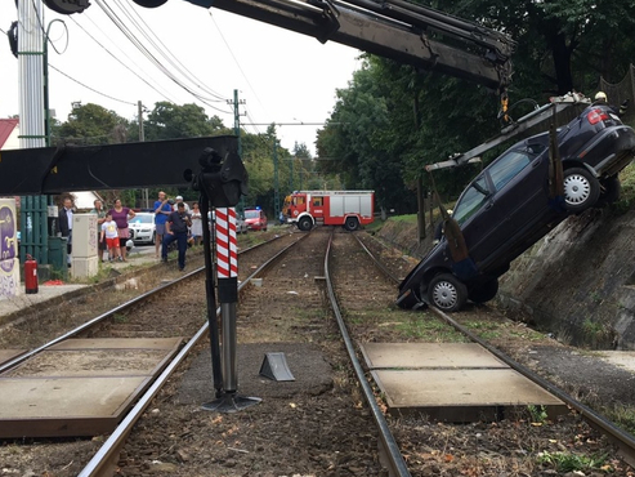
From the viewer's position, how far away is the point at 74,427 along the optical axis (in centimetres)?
618

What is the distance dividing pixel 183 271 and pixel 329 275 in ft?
14.2

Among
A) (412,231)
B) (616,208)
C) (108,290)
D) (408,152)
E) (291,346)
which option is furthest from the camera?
(412,231)

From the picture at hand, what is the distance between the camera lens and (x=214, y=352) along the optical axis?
713cm

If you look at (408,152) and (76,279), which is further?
(408,152)

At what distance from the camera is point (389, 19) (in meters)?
14.3

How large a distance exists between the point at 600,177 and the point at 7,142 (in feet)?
176

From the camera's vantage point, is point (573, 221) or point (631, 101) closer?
point (573, 221)

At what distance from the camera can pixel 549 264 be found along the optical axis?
13.5 meters

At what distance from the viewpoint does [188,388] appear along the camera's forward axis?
7639 mm

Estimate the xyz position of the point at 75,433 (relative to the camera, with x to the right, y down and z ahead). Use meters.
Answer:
(-1.83, 1.48, 6.18)

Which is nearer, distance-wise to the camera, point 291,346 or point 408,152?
point 291,346

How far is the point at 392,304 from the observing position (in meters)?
13.8

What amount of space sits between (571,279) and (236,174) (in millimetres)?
6998

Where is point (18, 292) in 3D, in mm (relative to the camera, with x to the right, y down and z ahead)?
(-5499, 988, 15145)

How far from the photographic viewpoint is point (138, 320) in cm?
1267

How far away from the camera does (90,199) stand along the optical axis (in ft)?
219

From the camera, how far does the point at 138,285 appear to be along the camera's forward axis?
18344mm

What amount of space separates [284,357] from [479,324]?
151 inches

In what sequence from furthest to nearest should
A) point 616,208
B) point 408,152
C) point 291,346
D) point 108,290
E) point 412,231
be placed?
1. point 412,231
2. point 408,152
3. point 108,290
4. point 616,208
5. point 291,346

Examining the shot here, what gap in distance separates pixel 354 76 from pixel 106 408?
219ft

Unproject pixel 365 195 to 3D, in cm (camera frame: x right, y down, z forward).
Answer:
(370, -334, 6121)

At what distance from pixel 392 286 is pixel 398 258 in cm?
1095
